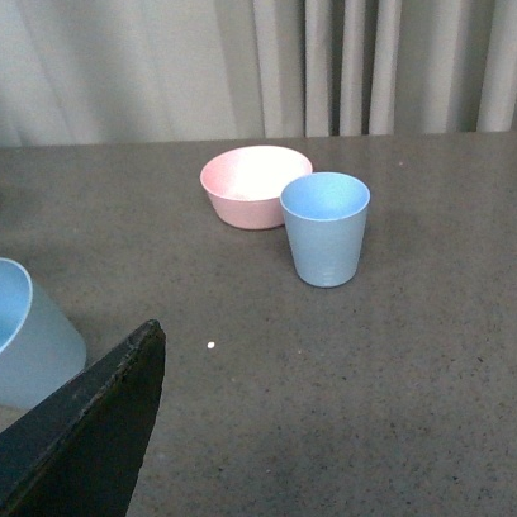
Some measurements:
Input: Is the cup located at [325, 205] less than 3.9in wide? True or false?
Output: true
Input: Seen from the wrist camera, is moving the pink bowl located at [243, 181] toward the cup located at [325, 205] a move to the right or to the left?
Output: right
